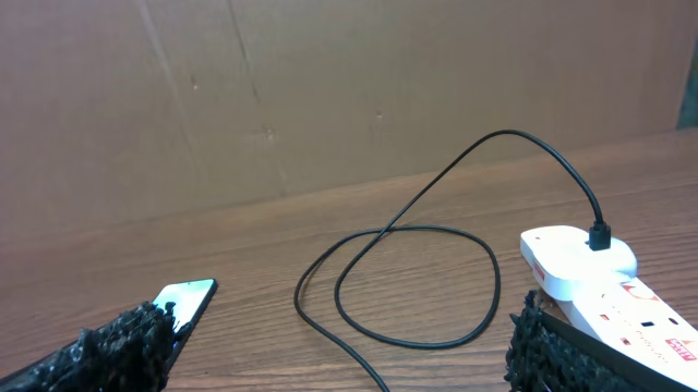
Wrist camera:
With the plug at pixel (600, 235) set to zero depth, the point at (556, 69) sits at 268 mm.
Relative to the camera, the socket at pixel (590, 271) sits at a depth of 270 mm.
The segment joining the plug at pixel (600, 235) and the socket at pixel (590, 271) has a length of 30 mm.
